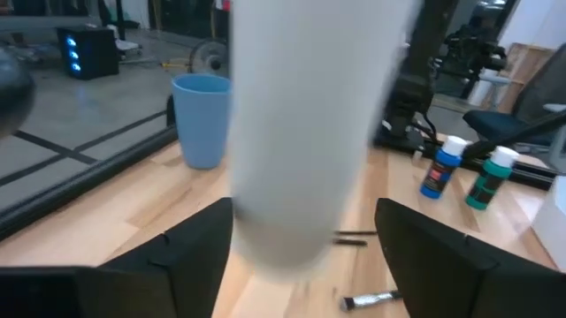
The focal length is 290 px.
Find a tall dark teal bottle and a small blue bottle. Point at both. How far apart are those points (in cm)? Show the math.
Tall dark teal bottle: pixel (498, 166), depth ~ 41.6 cm
Small blue bottle: pixel (447, 162), depth ~ 42.6 cm
Offset across the image ~ 7.1 cm
Depth offset = 42.6 - 41.6 = 1.0 cm
Straight-line distance = sqrt(offset across the image**2 + depth offset**2) = sqrt(7.1**2 + 1.0**2) = 7.2 cm
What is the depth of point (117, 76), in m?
3.261
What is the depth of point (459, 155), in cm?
42.0
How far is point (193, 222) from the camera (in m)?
0.081
